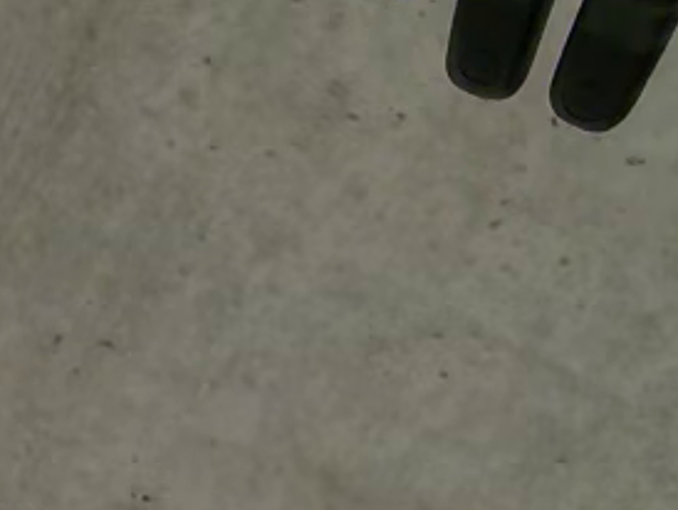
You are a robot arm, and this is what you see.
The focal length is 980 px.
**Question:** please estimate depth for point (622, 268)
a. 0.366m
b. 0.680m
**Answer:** b

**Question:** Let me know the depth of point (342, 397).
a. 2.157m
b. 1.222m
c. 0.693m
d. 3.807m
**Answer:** c

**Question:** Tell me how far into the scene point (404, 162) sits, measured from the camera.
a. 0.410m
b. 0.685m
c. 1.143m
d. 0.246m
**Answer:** b

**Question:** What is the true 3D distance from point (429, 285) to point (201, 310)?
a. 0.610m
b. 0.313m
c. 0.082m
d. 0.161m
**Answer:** d

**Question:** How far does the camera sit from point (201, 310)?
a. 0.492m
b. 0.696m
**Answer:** b

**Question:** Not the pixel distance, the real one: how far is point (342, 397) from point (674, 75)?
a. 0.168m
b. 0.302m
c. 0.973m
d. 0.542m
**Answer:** b

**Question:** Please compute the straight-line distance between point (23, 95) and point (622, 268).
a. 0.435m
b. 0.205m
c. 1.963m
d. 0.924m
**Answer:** a

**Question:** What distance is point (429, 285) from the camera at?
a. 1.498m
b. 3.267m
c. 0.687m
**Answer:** c

